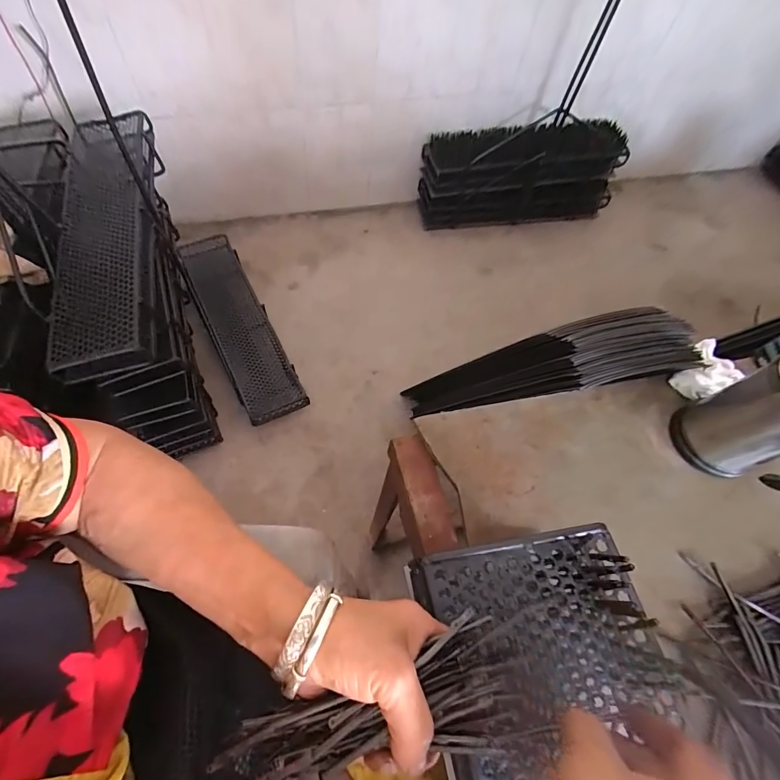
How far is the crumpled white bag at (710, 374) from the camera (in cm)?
42.5
